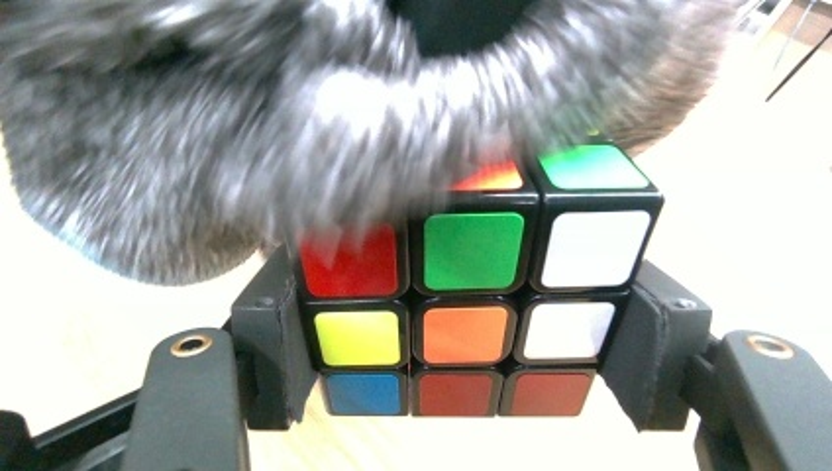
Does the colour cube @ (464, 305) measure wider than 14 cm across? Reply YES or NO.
NO

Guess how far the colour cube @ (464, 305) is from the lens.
Roughly 7.8 cm

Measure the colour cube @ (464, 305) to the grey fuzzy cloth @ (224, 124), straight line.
Roughly 5.4 cm

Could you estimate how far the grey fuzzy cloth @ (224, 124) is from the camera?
Roughly 7.7 cm

